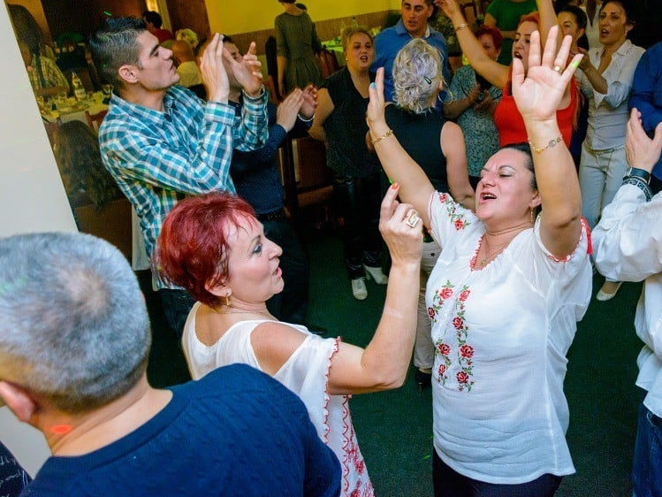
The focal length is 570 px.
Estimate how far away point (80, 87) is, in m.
4.748
